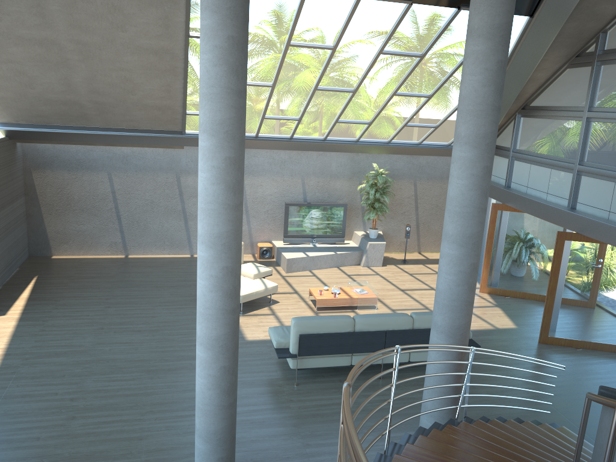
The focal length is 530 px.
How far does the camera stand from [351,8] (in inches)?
298

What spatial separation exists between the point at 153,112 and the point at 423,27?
208 inches

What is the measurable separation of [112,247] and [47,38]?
574 centimetres

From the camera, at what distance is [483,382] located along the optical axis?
25.3ft

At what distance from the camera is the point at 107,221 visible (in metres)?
12.4

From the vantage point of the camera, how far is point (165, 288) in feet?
35.0

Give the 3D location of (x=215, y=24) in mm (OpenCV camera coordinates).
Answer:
(-704, -1561, 4043)

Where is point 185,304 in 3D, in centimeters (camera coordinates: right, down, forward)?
(-227, 137, 991)

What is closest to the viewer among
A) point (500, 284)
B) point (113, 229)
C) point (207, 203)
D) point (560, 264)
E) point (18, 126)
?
point (207, 203)

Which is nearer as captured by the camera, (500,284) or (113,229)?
(500,284)

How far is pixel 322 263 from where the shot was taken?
12.5 metres

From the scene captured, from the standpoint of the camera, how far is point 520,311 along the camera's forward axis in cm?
1058

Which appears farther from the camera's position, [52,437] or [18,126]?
[18,126]

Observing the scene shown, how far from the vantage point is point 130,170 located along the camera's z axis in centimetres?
1226

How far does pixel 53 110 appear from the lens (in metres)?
10.0

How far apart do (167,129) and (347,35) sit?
182 inches

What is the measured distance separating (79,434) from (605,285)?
26.5 ft

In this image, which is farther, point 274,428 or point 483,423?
point 274,428

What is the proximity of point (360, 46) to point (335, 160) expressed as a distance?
5.01m

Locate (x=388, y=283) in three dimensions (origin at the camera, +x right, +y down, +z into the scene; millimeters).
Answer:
(1797, 1156, 11848)

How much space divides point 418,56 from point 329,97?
1.90 m

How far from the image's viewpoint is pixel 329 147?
12.1 metres

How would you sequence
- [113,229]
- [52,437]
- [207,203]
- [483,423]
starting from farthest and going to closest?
[113,229] → [52,437] → [483,423] → [207,203]
